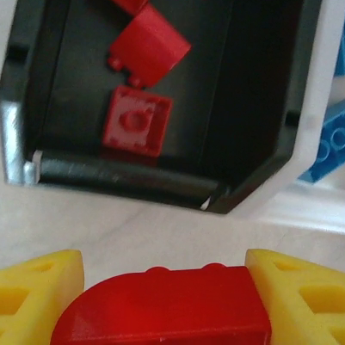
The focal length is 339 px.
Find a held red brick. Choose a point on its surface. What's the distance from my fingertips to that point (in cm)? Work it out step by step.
Where the fingertips would meet: at (163, 267), depth ~ 9.3 cm
Held red brick: at (163, 310), depth ~ 7.0 cm
Forward = object depth - fingertip depth = 7.0 - 9.3 = -2.3 cm
Right of the fingertips ~ 0.0 cm
Down from the fingertips ~ 0.1 cm
Total distance = sqrt(forward**2 + right**2 + down**2) = sqrt((-2.3)**2 + 0.0**2 + 0.1**2) = 2.3 cm
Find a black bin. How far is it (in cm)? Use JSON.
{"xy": [122, 175], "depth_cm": 16.6}
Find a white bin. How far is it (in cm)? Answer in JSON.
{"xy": [320, 209], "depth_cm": 19.5}
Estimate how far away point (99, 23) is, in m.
0.197
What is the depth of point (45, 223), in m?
0.200
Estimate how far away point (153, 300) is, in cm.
7.2
